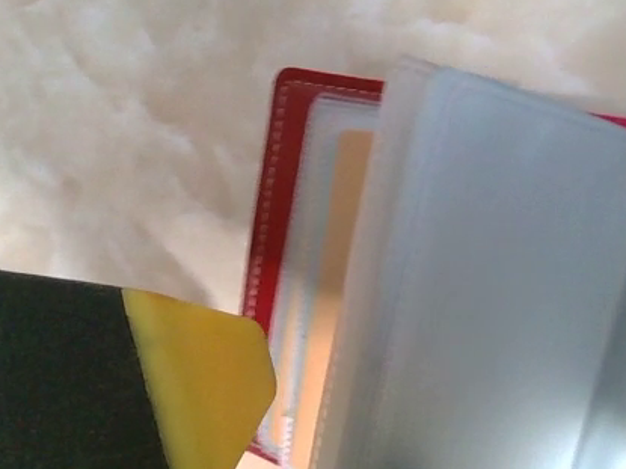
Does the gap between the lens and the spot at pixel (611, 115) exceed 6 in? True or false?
false
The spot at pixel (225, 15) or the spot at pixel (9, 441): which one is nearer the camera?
the spot at pixel (9, 441)
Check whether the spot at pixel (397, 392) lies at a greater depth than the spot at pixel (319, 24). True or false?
false
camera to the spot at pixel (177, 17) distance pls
about 7.4 in
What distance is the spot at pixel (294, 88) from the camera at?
about 6.4 in
